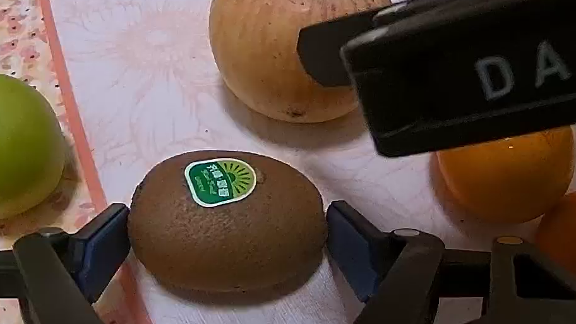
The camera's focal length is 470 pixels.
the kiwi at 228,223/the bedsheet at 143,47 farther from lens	bedsheet
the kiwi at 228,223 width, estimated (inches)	2.3
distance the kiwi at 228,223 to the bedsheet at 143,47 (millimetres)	128
